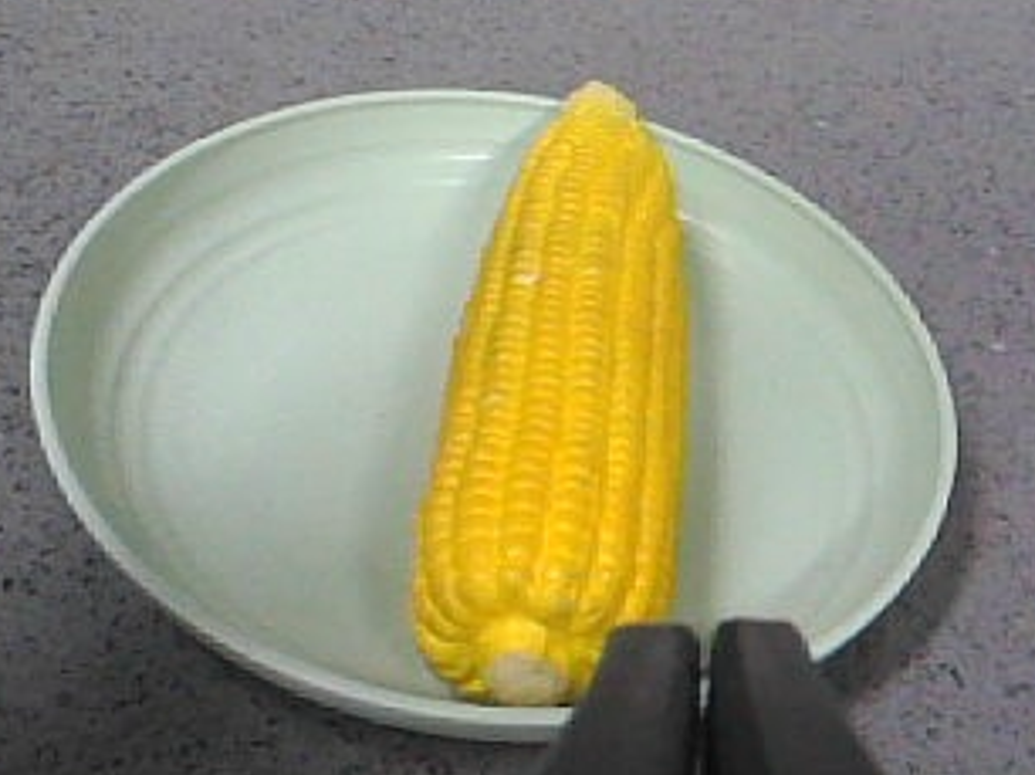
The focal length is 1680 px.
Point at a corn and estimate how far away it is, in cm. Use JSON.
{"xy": [549, 519], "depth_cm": 30.3}
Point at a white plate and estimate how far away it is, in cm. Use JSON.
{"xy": [248, 316], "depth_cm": 36.1}
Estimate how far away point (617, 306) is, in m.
0.343
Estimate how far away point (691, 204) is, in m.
0.414
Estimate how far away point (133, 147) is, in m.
0.407
